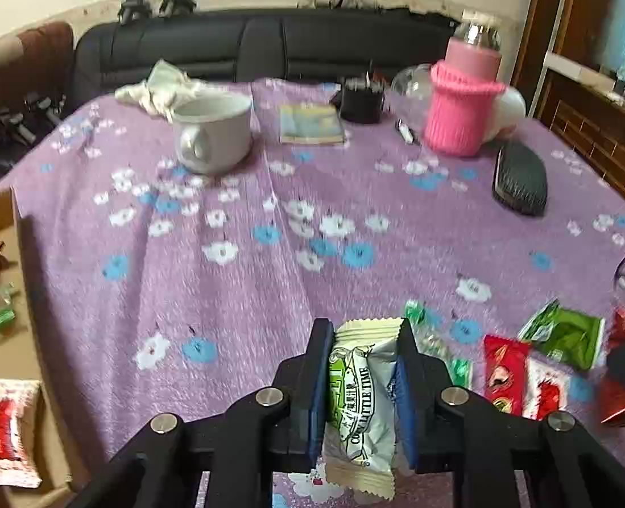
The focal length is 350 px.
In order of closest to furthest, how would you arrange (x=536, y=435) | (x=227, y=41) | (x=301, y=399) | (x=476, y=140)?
(x=536, y=435), (x=301, y=399), (x=476, y=140), (x=227, y=41)

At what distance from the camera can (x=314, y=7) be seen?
1.278m

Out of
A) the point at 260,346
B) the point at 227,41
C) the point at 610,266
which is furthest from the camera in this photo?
the point at 227,41

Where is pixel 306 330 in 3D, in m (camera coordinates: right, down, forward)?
(-0.004, 0.047, 0.213)

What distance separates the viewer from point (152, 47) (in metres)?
1.144

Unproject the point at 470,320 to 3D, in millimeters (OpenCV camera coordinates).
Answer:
(108, 48, 222)

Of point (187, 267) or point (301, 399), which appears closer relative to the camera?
point (301, 399)

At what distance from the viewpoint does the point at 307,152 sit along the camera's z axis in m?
0.394

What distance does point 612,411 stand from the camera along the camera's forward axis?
0.353ft

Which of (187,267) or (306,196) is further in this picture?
(306,196)

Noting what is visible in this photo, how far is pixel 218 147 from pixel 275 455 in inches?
11.94

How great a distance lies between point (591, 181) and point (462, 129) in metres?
0.228

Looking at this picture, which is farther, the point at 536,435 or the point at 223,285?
the point at 223,285

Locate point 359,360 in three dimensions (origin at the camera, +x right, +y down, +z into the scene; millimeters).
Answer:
(13, 31, 96)

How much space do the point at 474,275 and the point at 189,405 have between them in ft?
0.726

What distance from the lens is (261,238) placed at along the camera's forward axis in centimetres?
27.2

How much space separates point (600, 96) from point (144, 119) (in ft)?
4.197

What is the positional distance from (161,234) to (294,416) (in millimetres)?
232

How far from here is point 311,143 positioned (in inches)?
15.99

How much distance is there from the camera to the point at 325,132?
42.6 cm

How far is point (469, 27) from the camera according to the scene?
1.042 ft

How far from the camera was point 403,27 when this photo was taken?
1.219 meters

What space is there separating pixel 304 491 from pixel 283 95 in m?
0.528
